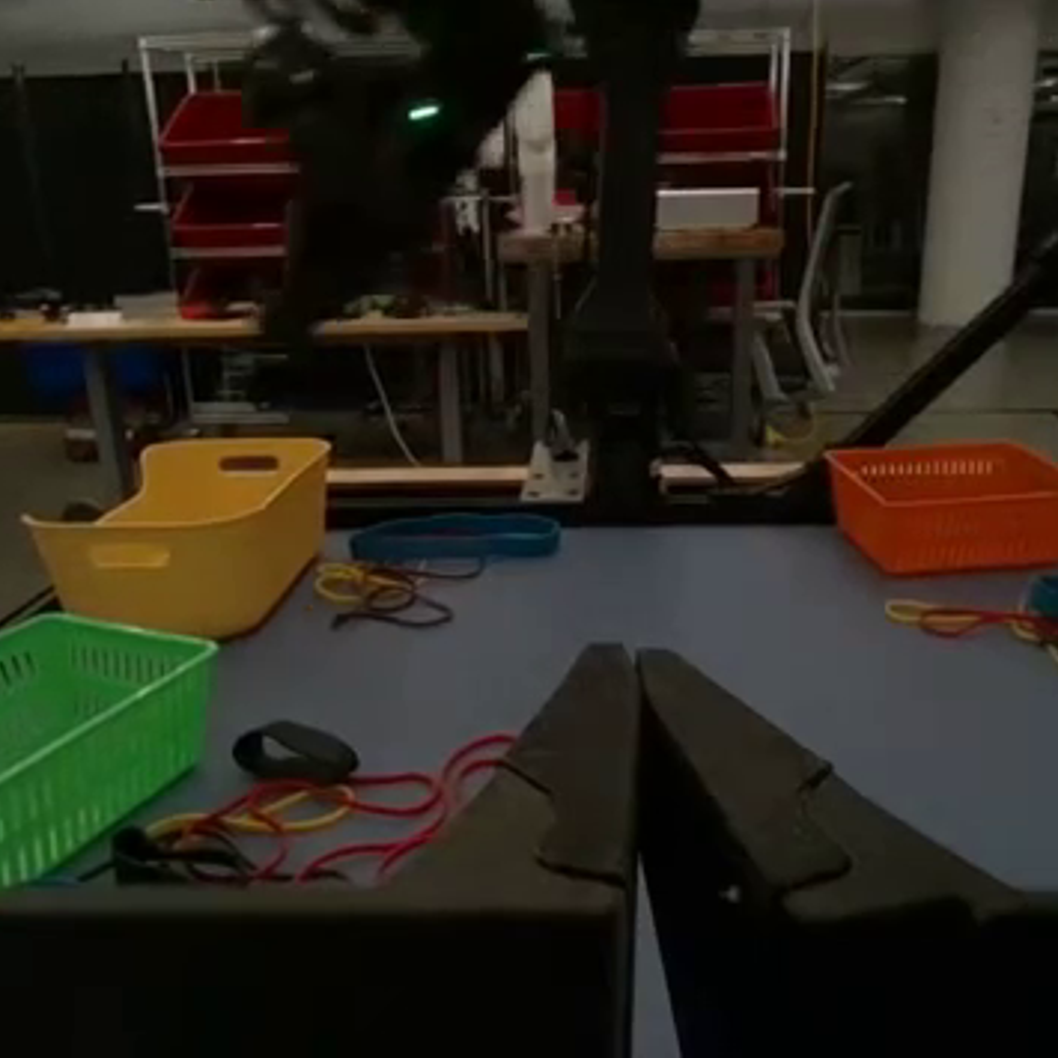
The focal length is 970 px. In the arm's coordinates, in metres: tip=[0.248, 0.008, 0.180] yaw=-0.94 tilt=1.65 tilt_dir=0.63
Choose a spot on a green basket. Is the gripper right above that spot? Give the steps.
Green basket: at (19, 719)
Spot straight below the gripper: below the picture
Gap right in the picture ≈ -0.274 m
Gap up in the picture ≈ 0.315 m
Picture right, in the arm's axes = (cos(yaw), sin(yaw)) = (cos(-0.94), sin(-0.94)) = (0.590, -0.808)
Picture up, in the arm's axes = (-sin(yaw), cos(yaw)) = (0.808, 0.590)
Move = gap right * picture right + gap up * picture up = -0.274 * (0.590, -0.808) + 0.315 * (0.808, 0.590) = (0.093, 0.407) m
New position = tip + move = (0.248, 0.008) + (0.093, 0.407) = (0.341, 0.415) m
Distance to move = sqrt(0.093^2 + 0.407^2) = 0.417 m
Lined up (within 0.02 m)? 0.417 >= 0.02, so no
